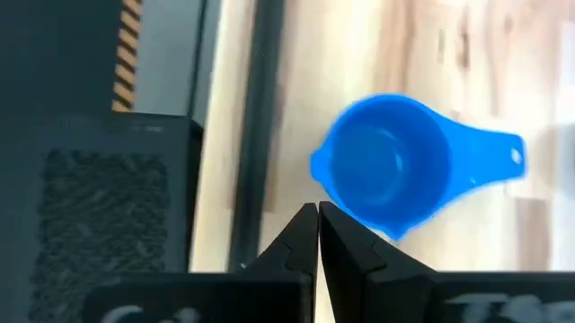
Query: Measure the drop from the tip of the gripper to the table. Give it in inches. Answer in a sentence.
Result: I'd estimate 3.9 in.
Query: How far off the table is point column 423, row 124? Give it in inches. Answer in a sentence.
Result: Its height is 1.6 in.
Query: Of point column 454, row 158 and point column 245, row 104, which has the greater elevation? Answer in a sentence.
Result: It's point column 454, row 158.
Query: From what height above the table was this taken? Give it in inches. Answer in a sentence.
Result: The camera is at 8.2 in.
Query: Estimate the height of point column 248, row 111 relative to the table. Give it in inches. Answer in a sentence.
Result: It's 0.6 in up.
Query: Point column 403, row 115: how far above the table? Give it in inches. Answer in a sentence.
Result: Its height is 1.5 in.
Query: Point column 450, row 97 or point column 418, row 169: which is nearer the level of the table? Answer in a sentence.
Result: Point column 450, row 97 is lower.
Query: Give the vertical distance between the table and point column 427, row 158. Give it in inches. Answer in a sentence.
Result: Its height is 1.3 in.
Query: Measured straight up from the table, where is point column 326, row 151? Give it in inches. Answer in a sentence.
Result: It's 1.9 in up.
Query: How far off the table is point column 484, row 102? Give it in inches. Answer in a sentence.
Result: It's 0.0 in up.
